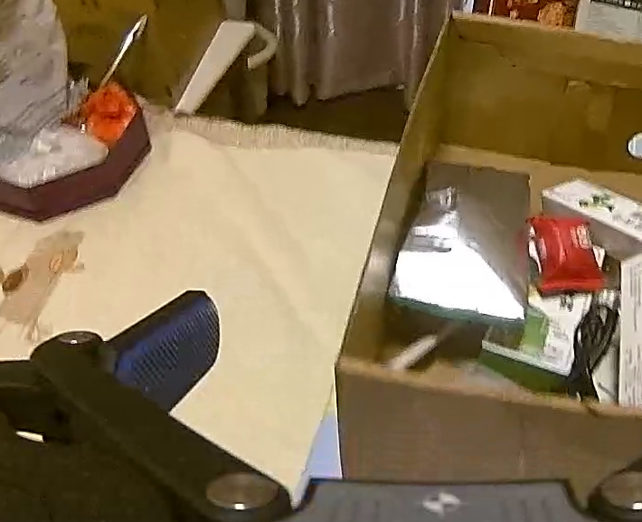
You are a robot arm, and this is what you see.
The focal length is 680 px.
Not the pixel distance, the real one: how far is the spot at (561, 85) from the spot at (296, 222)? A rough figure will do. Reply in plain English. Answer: About 19 in.
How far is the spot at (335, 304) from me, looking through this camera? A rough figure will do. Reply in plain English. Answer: It's about 32 in away.
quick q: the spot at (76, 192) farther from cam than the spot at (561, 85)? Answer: yes
